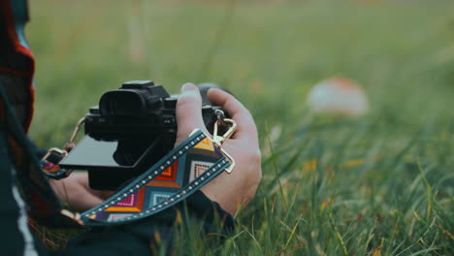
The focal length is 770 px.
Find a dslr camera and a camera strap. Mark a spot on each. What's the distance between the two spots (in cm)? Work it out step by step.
Dslr camera: pixel (130, 133), depth ≈ 66.8 cm
Camera strap: pixel (170, 192), depth ≈ 63.4 cm
Offset in the image plane ≈ 6.1 cm
Depth offset = 66.8 − 63.4 = 3.4 cm
Straight-line distance = √(offset in the image plane² + depth offset²) = √(6.1² + 3.4²) = 7.0 cm
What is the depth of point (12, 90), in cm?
59.3
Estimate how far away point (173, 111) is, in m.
0.67
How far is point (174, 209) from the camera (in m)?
0.63
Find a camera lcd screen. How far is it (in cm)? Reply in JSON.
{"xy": [106, 153], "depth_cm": 66.2}
